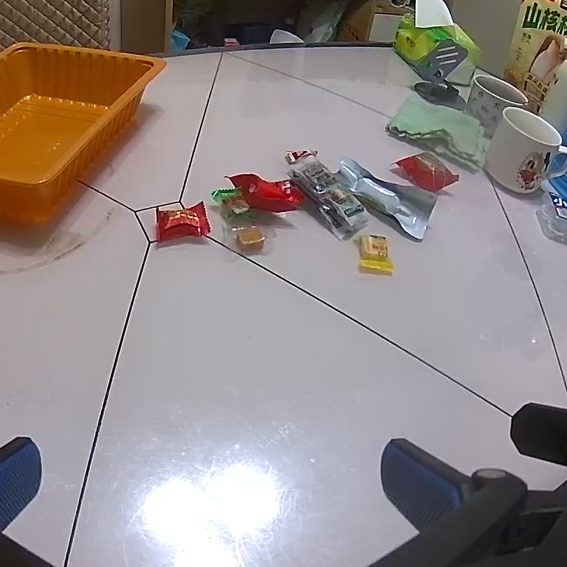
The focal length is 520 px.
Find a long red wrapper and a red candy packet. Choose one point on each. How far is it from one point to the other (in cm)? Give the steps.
Long red wrapper: pixel (265, 193), depth ≈ 45.3 cm
Red candy packet: pixel (181, 221), depth ≈ 44.3 cm
Gap across the image ≈ 7.9 cm
Depth gap = 45.3 − 44.3 = 1.0 cm
Straight-line distance = √(gap across the image² + depth gap²) = √(7.9² + 1.0²) = 8.0 cm
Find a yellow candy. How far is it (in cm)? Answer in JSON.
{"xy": [376, 253], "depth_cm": 44.4}
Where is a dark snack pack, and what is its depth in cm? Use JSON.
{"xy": [328, 197], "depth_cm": 46.7}
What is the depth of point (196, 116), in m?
0.595
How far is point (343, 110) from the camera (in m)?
0.641
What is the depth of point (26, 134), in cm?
54.7
